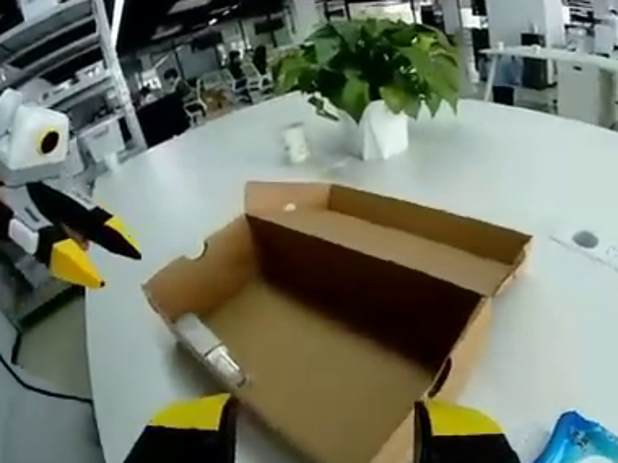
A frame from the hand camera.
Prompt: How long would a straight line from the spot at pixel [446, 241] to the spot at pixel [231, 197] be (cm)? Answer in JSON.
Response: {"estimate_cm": 46.1}

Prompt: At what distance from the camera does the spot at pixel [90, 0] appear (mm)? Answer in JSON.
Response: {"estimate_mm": 1474}

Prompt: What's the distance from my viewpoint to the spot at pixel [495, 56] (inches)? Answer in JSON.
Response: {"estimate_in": 122.5}

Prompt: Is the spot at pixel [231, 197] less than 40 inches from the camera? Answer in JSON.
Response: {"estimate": true}

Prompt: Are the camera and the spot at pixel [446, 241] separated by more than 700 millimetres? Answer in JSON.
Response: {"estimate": false}

